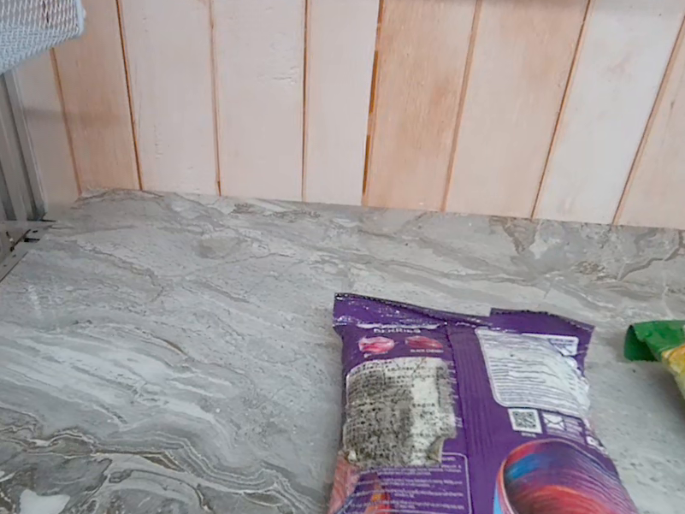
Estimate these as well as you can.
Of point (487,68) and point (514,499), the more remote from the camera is point (487,68).
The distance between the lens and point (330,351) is 324 mm.
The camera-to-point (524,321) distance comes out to 308 mm.
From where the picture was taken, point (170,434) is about 264 mm away.
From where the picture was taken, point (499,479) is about 220 mm away.
